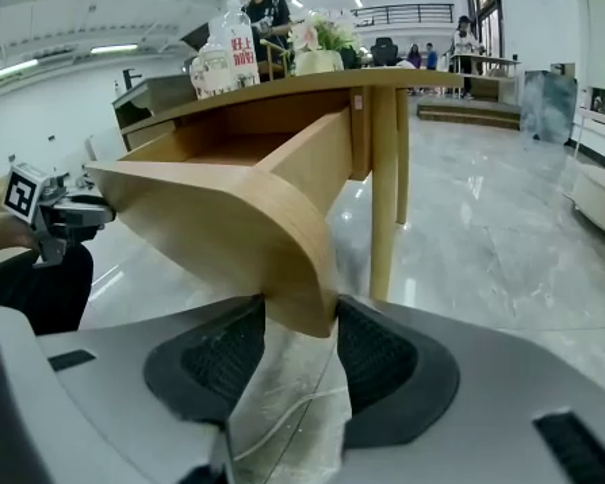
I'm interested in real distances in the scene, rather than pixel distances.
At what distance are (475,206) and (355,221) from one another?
51.3 cm

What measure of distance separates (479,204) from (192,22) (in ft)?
19.72

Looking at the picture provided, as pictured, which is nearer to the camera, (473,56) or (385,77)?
(385,77)

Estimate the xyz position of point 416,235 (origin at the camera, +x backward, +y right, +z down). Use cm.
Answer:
(-61.7, 36.7, -0.9)

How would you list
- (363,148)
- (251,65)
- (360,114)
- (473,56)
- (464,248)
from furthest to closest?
1. (473,56)
2. (464,248)
3. (251,65)
4. (363,148)
5. (360,114)

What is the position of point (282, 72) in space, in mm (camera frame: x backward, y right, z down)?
(-1138, -151, -1202)

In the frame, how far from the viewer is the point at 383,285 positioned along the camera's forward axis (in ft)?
1.28

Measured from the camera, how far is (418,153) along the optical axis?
47.30 inches

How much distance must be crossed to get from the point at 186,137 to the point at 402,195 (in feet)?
2.00

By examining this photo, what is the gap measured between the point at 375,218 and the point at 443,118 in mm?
2962

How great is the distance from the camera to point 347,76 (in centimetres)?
14.2

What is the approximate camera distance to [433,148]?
1272mm

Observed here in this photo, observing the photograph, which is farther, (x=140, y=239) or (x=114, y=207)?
(x=140, y=239)

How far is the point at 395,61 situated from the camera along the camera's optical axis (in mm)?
2723

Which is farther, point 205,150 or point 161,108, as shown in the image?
point 161,108

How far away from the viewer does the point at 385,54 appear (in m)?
2.56

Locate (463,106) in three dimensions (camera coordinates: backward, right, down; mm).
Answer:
(-1982, 2291, -1774)

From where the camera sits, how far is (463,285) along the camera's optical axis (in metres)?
0.45

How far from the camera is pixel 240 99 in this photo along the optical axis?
198 millimetres

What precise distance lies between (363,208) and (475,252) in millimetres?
431

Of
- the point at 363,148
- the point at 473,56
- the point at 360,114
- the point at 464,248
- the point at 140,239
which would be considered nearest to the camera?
the point at 360,114

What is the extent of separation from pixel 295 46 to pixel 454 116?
9.588ft

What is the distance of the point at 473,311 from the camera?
396mm
